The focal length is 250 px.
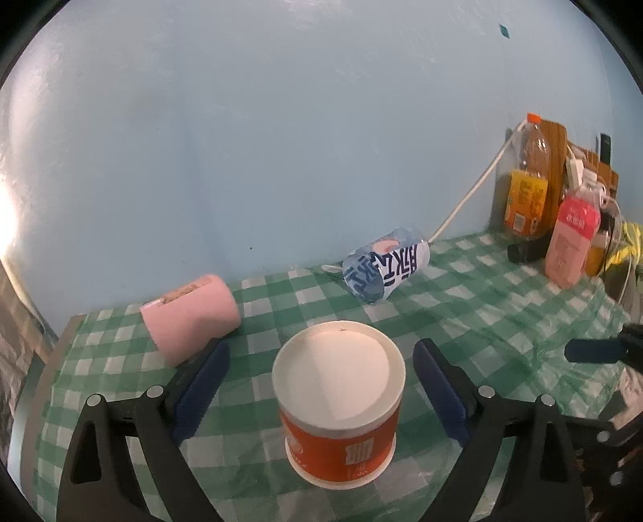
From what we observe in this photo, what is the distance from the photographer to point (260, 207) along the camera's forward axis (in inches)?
12.43

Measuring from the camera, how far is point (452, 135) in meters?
0.32

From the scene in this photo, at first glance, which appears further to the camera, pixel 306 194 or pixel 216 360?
pixel 306 194

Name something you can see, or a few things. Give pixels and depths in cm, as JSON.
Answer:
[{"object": "blue-and-white pack", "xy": [386, 269], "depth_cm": 26.0}, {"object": "green checked tablecloth", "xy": [462, 305], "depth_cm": 27.6}, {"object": "orange paper cup", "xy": [339, 417], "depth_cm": 8.4}, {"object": "pink roll", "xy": [191, 317], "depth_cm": 21.4}]

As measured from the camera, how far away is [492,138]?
0.34 meters

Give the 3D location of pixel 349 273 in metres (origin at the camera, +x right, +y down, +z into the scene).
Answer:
(0.037, 0.004, 0.302)

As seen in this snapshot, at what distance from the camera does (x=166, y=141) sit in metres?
0.23

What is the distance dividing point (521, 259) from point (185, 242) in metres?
0.54

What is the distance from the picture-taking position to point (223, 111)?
238mm

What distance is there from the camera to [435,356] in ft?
0.31

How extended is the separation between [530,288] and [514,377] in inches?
7.18

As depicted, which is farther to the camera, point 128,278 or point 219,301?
point 128,278

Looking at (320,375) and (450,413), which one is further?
(320,375)

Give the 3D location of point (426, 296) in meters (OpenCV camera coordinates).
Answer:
(0.138, 0.034, 0.298)

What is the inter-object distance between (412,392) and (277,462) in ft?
0.43

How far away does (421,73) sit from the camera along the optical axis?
25.7 centimetres

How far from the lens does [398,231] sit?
309 millimetres

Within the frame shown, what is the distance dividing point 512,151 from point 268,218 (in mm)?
512
